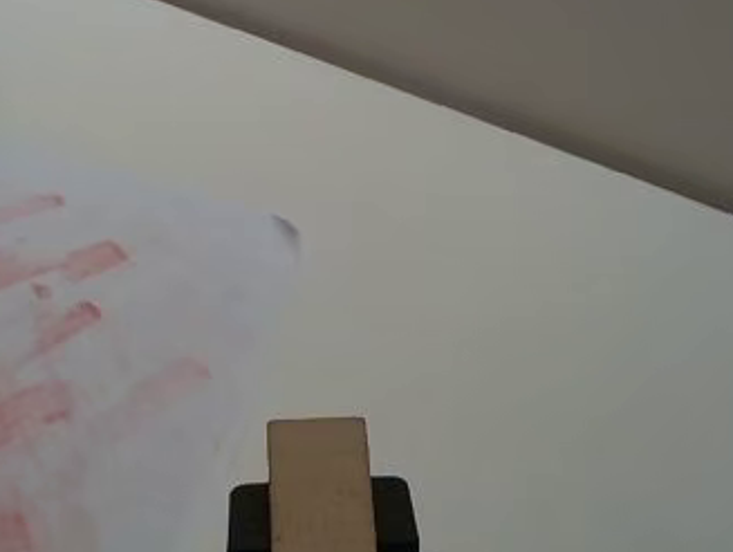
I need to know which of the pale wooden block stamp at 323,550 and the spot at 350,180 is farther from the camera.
the spot at 350,180
